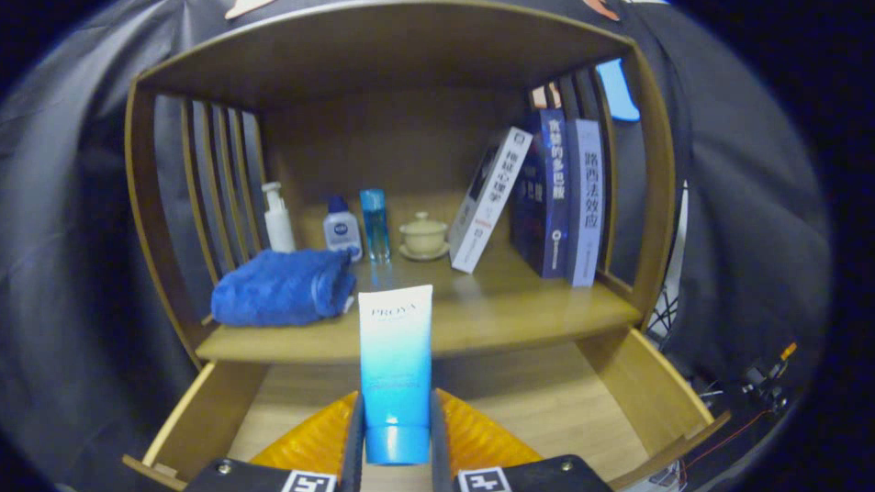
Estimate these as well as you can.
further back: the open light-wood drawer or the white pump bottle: The white pump bottle
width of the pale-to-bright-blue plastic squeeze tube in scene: 3.5 cm
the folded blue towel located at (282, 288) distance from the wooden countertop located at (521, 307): 27.8 cm
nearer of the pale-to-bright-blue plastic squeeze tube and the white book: The pale-to-bright-blue plastic squeeze tube
